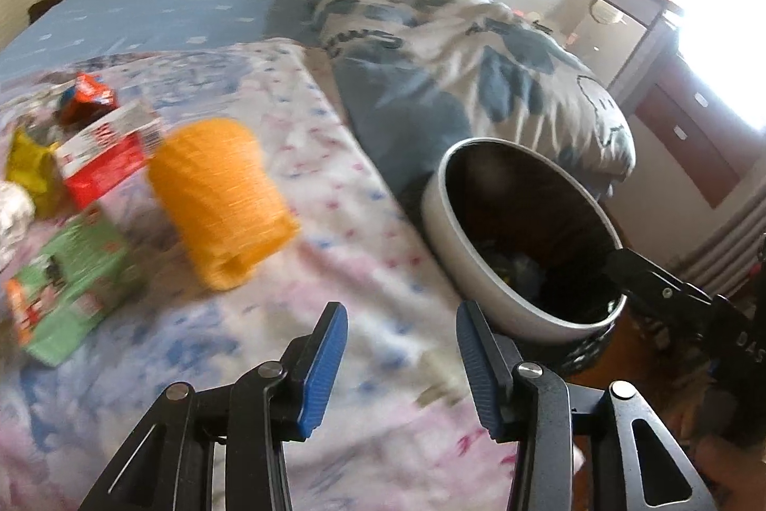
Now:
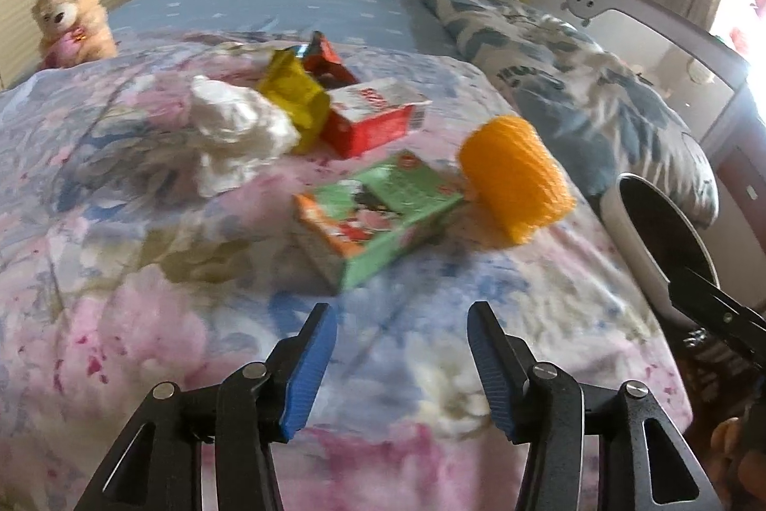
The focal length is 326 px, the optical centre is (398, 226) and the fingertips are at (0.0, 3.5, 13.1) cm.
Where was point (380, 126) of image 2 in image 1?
[106, 167]
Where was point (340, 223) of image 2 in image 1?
[28, 306]
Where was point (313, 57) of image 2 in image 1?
[73, 100]
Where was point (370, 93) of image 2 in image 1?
[104, 129]
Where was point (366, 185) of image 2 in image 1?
[54, 256]
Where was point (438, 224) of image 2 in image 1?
[123, 283]
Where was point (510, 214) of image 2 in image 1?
[197, 256]
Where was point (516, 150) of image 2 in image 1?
[171, 174]
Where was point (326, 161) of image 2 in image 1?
[66, 219]
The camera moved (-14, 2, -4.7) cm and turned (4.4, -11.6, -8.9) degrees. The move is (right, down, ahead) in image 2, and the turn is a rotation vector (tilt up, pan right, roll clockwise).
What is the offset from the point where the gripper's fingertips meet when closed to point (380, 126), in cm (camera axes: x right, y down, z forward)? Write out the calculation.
Same point in image 1: (106, 167)
Lens distortion: too large to triangulate
Depth ≈ 23.1 cm
Right of the camera ≈ -1.3 cm
Down from the camera ≈ -7.4 cm
From the fingertips = (right, down, depth) − fingertips = (-1.3, -7.4, 23.1) − (0.0, 3.5, 13.1) = (-1.3, -10.9, 10.0) cm
Is that point where the fingertips would close? no
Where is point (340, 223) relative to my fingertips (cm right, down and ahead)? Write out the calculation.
Same point in image 1: (28, 306)
Lens distortion: too large to triangulate
Depth ≈ 15.1 cm
Right of the camera = (x − centre x) × depth / focal length = (340 − 398) × 15.1 / 326 = -2.7 cm
Down from the camera = (y − centre y) × depth / focal length = (223 − 226) × 15.1 / 326 = -0.1 cm
From the fingertips = (right, down, depth) − fingertips = (-2.7, -0.1, 15.1) − (0.0, 3.5, 13.1) = (-2.7, -3.6, 2.0) cm
Is that point where the fingertips would close? no
